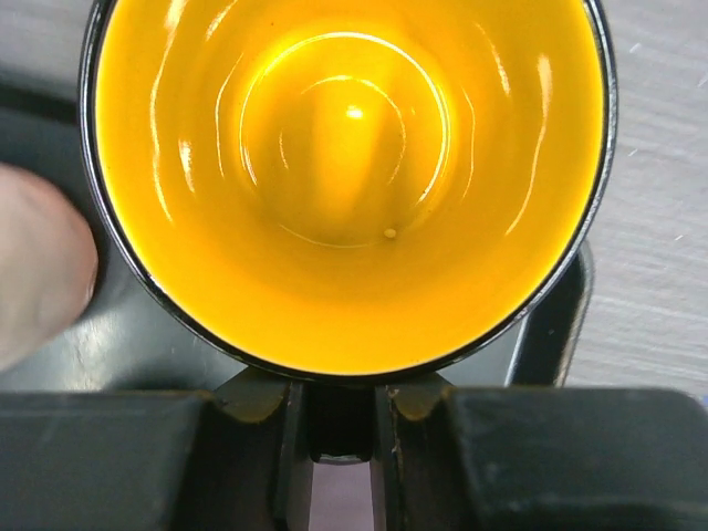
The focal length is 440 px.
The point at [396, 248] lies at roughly 0.124 m from the camera.
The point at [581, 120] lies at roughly 0.078 m from the camera.
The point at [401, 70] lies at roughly 0.127 m from the camera.
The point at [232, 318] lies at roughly 0.086 m from the camera.
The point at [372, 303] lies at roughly 0.099 m from the camera.
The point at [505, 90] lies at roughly 0.098 m from the camera.
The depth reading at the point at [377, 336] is 0.089 m.
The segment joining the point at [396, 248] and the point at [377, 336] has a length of 0.041 m.
